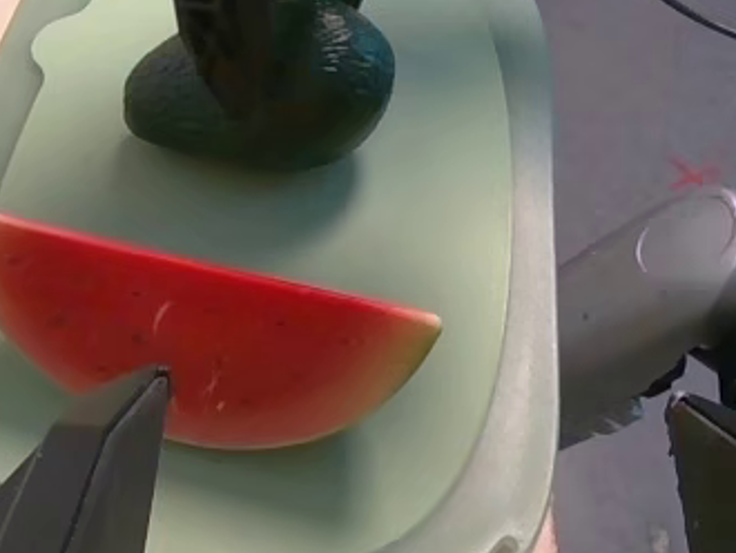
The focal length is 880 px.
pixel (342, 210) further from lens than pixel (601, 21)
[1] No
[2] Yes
1
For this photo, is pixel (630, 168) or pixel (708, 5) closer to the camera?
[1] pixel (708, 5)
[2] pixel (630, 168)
2
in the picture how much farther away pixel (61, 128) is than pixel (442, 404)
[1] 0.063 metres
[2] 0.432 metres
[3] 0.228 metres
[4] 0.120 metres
1
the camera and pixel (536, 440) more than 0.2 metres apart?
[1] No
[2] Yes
2
